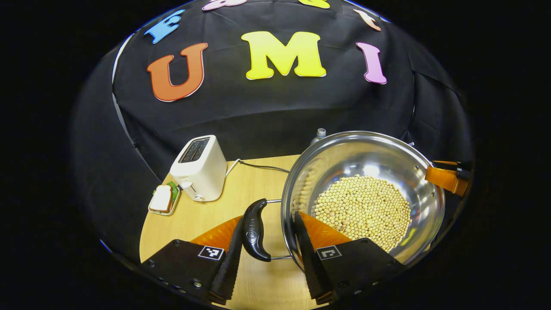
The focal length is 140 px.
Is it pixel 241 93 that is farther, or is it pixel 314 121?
pixel 314 121

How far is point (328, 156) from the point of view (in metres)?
0.21

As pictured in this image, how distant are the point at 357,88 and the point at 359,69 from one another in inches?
4.75

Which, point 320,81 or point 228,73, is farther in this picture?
point 320,81

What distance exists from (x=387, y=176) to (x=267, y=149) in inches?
21.17

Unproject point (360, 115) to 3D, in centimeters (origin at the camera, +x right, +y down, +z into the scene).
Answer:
(44.3, -24.7, 58.0)

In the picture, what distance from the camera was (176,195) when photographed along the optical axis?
388 mm

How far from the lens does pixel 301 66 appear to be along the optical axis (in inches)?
17.43

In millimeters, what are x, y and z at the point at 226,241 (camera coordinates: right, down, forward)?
(-39, 77, 86)

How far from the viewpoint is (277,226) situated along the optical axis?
321 millimetres

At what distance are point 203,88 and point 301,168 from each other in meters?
0.53

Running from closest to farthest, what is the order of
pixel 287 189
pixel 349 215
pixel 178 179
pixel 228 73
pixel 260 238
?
1. pixel 260 238
2. pixel 287 189
3. pixel 349 215
4. pixel 178 179
5. pixel 228 73

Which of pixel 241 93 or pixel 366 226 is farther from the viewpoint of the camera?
pixel 241 93

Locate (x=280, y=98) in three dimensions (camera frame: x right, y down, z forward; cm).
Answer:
(2.1, -27.9, 52.7)

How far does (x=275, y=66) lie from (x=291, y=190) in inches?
21.14

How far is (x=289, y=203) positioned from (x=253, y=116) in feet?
1.63

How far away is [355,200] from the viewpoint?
7.67 inches

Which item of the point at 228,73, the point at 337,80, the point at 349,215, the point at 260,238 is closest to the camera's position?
the point at 260,238

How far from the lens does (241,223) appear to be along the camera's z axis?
12.1cm

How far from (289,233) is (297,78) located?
0.59 m

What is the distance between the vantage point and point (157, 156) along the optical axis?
1.842 feet

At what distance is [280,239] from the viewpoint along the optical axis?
28.8 centimetres

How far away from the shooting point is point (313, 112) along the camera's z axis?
0.58 meters
